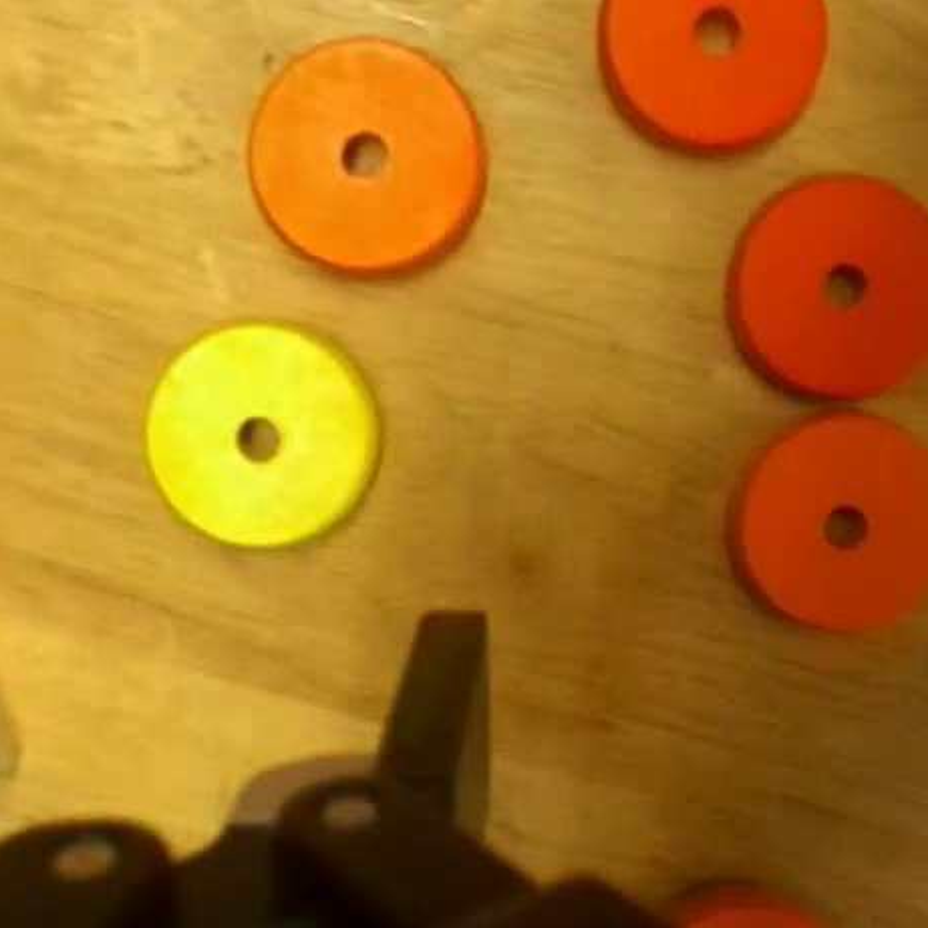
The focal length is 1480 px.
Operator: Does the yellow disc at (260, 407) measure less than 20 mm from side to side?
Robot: no
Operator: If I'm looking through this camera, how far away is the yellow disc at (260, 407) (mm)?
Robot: 234
